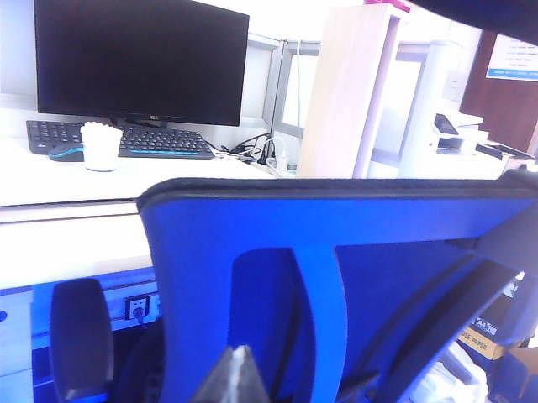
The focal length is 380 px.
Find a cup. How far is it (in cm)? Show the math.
Location: (102, 146)
Edge pixels: (93, 171), (103, 124)
Span in pixels = sqrt((103 - 93)**2 + (171 - 124)**2) = 48 px
Real span ~ 10.1 cm
Distance from the camera = focal length * real span / span in pixels = 380 * 10.1 / 48 = 80.0 cm
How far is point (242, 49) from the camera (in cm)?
121.2
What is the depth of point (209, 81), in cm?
119.6
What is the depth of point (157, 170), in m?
0.93
